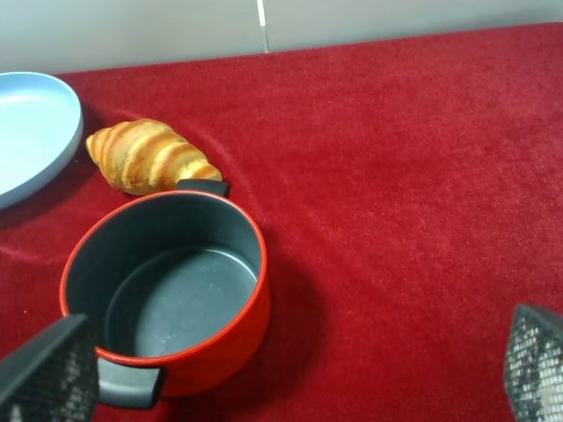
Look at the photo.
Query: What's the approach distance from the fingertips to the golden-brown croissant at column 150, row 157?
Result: 12.0 in.
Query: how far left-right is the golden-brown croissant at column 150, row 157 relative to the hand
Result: 4.1 in to the left.
